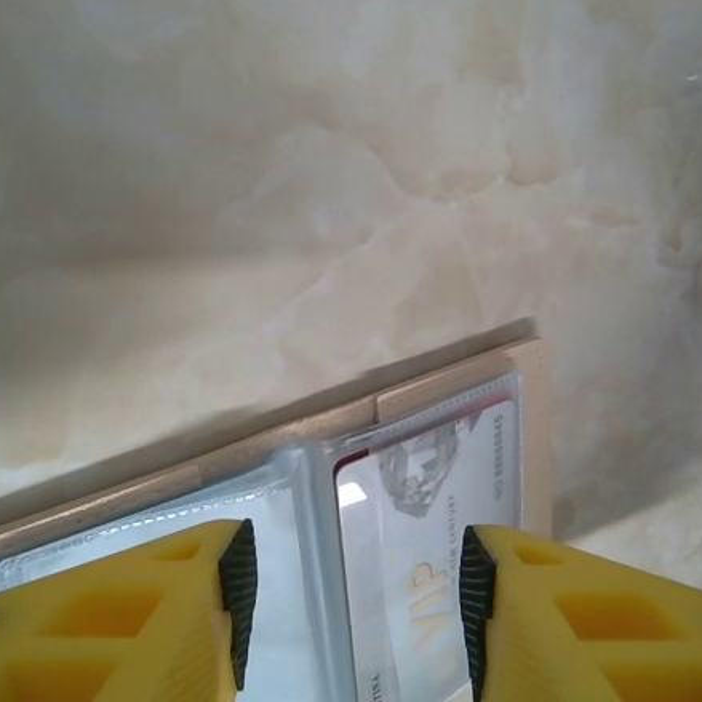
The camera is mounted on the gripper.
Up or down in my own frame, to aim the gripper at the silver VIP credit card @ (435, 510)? To aim directly at the silver VIP credit card @ (435, 510), the end effector must shift, in its own frame, down.
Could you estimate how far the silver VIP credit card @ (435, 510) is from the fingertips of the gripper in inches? About 2.7 inches from the silver VIP credit card @ (435, 510).
